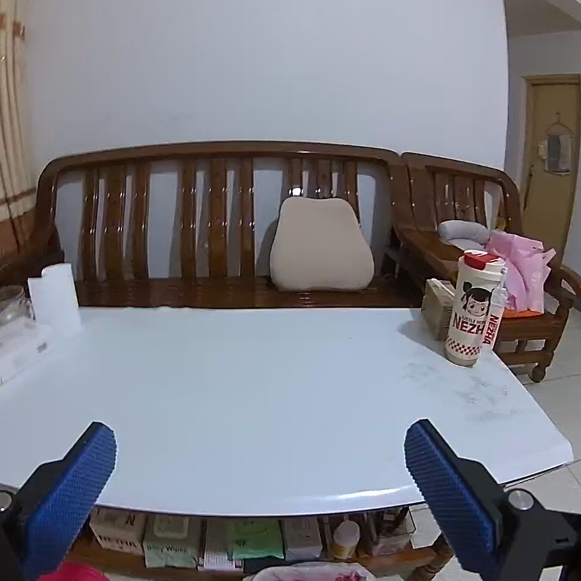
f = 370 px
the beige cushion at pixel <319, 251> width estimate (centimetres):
38.9
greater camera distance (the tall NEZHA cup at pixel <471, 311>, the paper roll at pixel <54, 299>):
paper roll
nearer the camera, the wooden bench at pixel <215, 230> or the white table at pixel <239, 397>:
white table
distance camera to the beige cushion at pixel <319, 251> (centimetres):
138.5
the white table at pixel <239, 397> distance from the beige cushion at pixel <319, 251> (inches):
38.8
